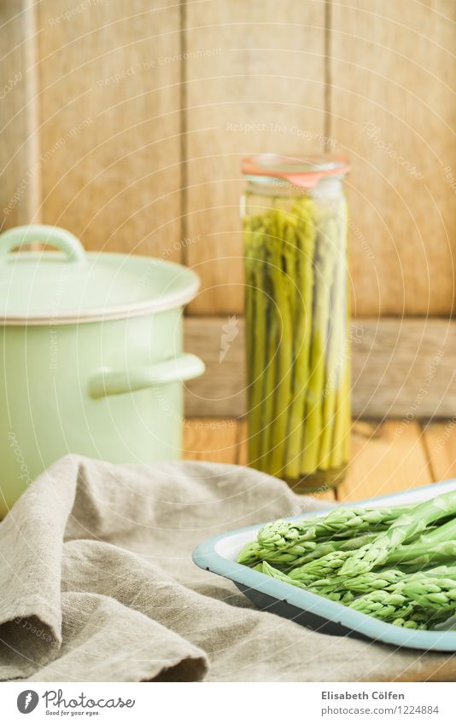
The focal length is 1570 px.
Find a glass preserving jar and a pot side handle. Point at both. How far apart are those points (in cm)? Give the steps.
Glass preserving jar: at (298, 318), depth ≈ 98.2 cm
Pot side handle: at (145, 376), depth ≈ 94.4 cm
Gap across the image ≈ 10.1 cm
Depth gap = 98.2 - 94.4 = 3.8 cm
Distance = √(gap across the image² + depth gap²) = √(10.1² + 3.8²) = 10.8 cm
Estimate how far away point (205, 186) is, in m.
1.123
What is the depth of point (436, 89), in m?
1.105
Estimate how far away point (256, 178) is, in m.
0.978
